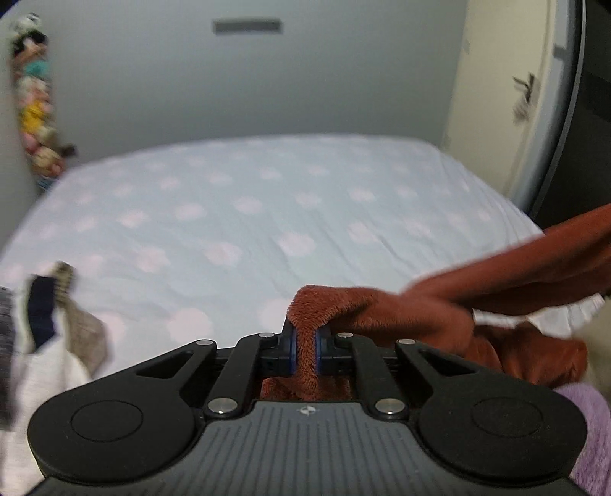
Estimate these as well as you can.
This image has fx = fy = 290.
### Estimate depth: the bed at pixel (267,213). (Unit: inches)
Approximately 24.2 inches

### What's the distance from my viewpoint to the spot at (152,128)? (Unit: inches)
Approximately 47.2 inches

